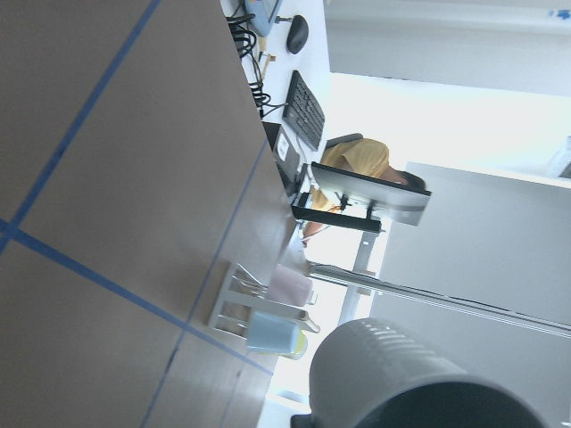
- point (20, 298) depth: 35.8 cm
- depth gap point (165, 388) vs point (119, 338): 11.5 cm
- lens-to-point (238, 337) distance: 81.3 cm
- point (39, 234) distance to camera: 36.4 cm
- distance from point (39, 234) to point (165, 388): 33.8 cm
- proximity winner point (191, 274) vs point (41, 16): point (41, 16)
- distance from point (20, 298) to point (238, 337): 50.3 cm
